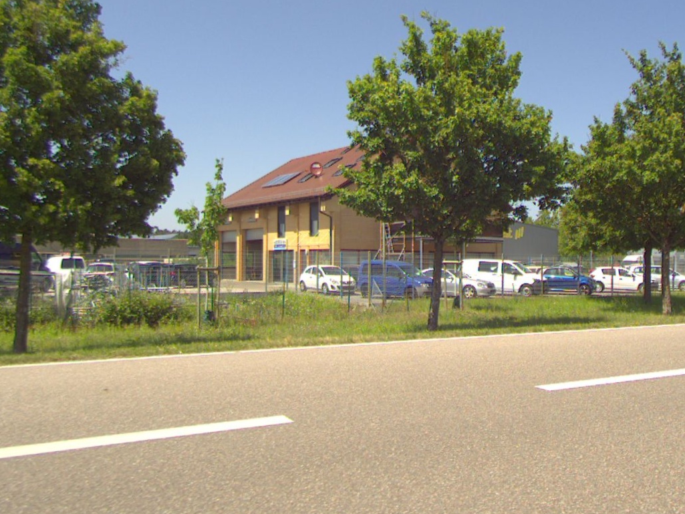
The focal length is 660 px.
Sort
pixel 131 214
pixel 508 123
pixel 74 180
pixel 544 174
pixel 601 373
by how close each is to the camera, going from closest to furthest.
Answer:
pixel 601 373, pixel 74 180, pixel 131 214, pixel 508 123, pixel 544 174

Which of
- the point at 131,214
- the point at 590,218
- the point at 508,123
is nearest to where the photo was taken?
the point at 131,214

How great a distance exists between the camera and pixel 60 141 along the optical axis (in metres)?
12.3

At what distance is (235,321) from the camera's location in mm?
19791

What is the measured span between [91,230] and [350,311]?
1052 centimetres

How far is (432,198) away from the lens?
16.5 m

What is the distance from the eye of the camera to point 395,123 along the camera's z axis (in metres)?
16.5

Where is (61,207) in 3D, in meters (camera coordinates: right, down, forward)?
(-4.93, -0.84, 11.84)

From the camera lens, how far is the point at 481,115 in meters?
15.6

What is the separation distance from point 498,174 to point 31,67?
10464 millimetres

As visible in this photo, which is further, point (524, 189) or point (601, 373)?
point (524, 189)

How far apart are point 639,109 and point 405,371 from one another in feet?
63.5

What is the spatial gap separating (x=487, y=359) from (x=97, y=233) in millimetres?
8095

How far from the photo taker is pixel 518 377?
7542 mm

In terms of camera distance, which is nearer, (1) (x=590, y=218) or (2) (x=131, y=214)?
(2) (x=131, y=214)

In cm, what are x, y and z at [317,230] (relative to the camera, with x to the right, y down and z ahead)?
(-163, -176, 4562)

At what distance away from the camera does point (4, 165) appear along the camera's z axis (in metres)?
11.8

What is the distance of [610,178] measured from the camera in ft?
67.4

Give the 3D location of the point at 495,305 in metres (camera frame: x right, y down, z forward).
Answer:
(5.69, 1.73, 24.13)

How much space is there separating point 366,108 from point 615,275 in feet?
88.9

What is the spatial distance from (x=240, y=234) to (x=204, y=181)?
1416 inches

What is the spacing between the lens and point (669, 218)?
862 inches

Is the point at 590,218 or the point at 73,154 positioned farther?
the point at 590,218
